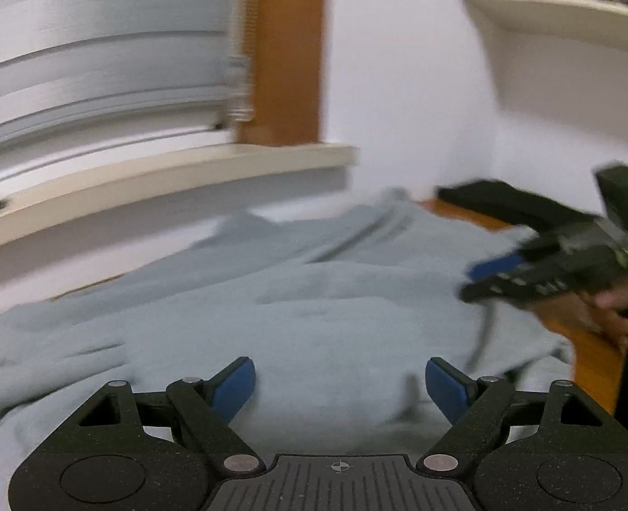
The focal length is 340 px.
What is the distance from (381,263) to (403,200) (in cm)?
21.6

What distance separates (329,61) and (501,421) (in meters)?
0.460

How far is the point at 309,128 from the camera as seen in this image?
41.9 cm

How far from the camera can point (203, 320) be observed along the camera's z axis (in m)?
0.224

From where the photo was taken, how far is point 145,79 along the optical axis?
0.341 meters

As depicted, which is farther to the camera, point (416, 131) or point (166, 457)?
point (416, 131)

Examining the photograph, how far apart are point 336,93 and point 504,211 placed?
0.374 m

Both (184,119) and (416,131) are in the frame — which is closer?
(184,119)

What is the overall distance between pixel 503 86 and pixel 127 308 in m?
0.930

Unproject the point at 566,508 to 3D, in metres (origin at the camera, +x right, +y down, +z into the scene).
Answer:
(0.043, 0.043, 0.033)

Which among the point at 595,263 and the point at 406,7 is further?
the point at 406,7

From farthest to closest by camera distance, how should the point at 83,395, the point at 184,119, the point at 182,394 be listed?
the point at 184,119
the point at 83,395
the point at 182,394

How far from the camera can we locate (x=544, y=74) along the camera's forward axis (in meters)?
0.612

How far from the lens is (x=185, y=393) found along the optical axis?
0.293 feet

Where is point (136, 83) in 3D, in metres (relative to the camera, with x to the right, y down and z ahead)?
(-0.220, -0.212, 0.336)

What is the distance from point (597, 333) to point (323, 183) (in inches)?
15.73

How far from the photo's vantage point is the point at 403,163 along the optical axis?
0.575 meters

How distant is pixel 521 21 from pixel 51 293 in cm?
98.7

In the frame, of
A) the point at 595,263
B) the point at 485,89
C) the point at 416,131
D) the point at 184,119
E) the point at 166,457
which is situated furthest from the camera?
the point at 485,89

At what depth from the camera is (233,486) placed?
2.01 inches

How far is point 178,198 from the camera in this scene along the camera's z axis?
1.183 feet

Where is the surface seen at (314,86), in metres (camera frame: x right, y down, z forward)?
(-0.003, -0.216, 0.397)

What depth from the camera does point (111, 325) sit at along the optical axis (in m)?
0.214
